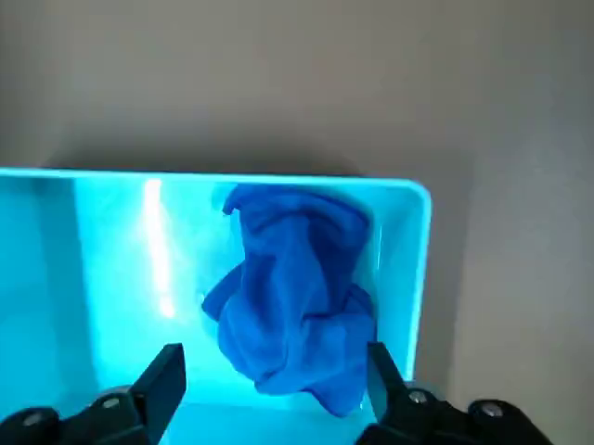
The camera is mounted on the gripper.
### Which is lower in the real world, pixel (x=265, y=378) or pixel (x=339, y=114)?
pixel (x=339, y=114)

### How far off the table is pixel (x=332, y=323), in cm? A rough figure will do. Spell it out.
six centimetres

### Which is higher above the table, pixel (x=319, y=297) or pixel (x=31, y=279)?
pixel (x=319, y=297)

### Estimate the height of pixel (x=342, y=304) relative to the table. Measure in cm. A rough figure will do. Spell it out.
four centimetres

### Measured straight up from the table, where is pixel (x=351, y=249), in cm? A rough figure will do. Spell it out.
two centimetres

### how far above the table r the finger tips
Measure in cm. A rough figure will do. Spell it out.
sixteen centimetres

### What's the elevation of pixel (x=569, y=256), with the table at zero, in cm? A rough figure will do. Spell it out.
zero centimetres

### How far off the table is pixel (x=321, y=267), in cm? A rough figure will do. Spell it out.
five centimetres

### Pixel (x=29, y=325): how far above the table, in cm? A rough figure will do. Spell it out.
four centimetres

